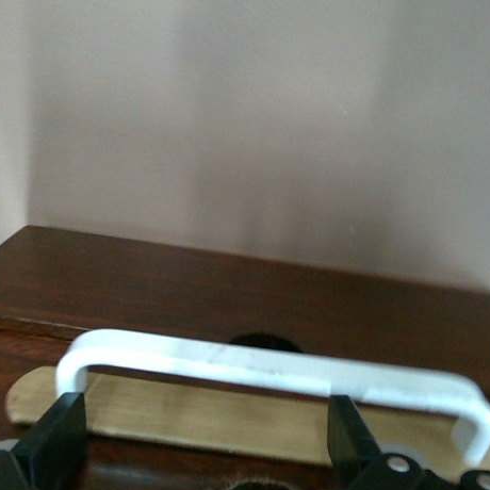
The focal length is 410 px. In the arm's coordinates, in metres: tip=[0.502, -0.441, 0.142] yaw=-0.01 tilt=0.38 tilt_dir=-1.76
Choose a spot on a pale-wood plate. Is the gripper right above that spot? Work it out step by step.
Pale-wood plate: pixel (240, 421)
Going straight down, the gripper lands at: (206, 416)
Gap right in the image: about 0.014 m
Gap up in the image: about 0.001 m
Image right, in the arm's axes = (cos(yaw), sin(yaw)) = (cos(-0.01), sin(-0.01)) = (1.000, -0.010)
Image up, in the arm's axes = (-sin(yaw), cos(yaw)) = (0.010, 1.000)
Move = gap right * image right + gap up * image up = 0.014 * (1.000, -0.010) + 0.001 * (0.010, 1.000) = (0.014, 0.001) m
New position = tip + move = (0.502, -0.441) + (0.014, 0.001) = (0.516, -0.440) m
Length of the move = sqrt(0.014^2 + 0.001^2) = 0.014 m
Lined up (within 0.02 m)? 0.014 < 0.02, so yes
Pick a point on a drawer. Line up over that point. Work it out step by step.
Drawer: pixel (176, 413)
Going straight down, the gripper lands at: (206, 416)
Gap right in the image: about -0.011 m
Gap up in the image: about 0.004 m
Image right, in the arm's axes = (cos(yaw), sin(yaw)) = (cos(-0.01), sin(-0.01)) = (1.000, -0.010)
Image up, in the arm's axes = (-sin(yaw), cos(yaw)) = (0.010, 1.000)
Move = gap right * image right + gap up * image up = -0.011 * (1.000, -0.010) + 0.004 * (0.010, 1.000) = (-0.011, 0.004) m
New position = tip + move = (0.502, -0.441) + (-0.011, 0.004) = (0.491, -0.437) m
Length of the move = sqrt((-0.011)^2 + 0.004^2) = 0.012 m
Already lined up (within 0.02 m)? 0.012 < 0.02, so yes
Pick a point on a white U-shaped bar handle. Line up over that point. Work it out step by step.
White U-shaped bar handle: pixel (272, 368)
Going straight down, the gripper lands at: (206, 416)
Gap right in the image: about 0.026 m
Gap up in the image: about 0.029 m
Image right, in the arm's axes = (cos(yaw), sin(yaw)) = (cos(-0.01), sin(-0.01)) = (1.000, -0.010)
Image up, in the arm's axes = (-sin(yaw), cos(yaw)) = (0.010, 1.000)
Move = gap right * image right + gap up * image up = 0.026 * (1.000, -0.010) + 0.029 * (0.010, 1.000) = (0.026, 0.029) m
New position = tip + move = (0.502, -0.441) + (0.026, 0.029) = (0.528, -0.412) m
Length of the move = sqrt(0.026^2 + 0.029^2) = 0.039 m
Already lined up (within 0.02 m)? 0.039 >= 0.02, so no
